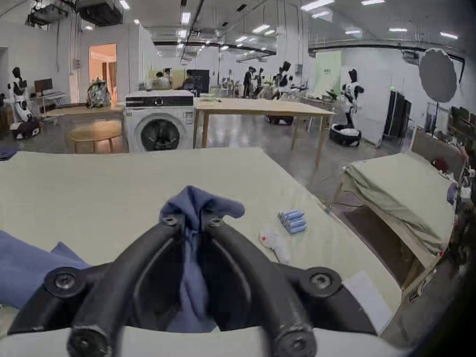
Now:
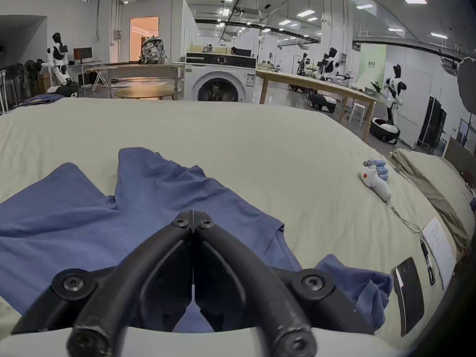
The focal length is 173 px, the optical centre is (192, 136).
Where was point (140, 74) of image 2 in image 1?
[89, 117]
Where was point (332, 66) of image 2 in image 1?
[286, 79]
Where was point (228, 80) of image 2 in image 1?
[168, 120]
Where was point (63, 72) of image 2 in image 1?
[24, 108]
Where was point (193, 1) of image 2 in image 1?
[152, 24]
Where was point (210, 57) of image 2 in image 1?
[149, 99]
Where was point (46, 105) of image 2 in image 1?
[4, 163]
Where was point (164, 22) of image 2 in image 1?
[121, 49]
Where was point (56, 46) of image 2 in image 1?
[16, 81]
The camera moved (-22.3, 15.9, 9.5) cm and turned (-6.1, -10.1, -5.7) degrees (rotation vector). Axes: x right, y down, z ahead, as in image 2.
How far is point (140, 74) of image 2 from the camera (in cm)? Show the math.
Match in image 1: (89, 117)
Lens distortion: too large to triangulate
Estimated depth ≈ 151.0 cm
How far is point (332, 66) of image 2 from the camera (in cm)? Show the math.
Match in image 1: (286, 79)
Lens distortion: too large to triangulate
Estimated depth ≈ 288.9 cm
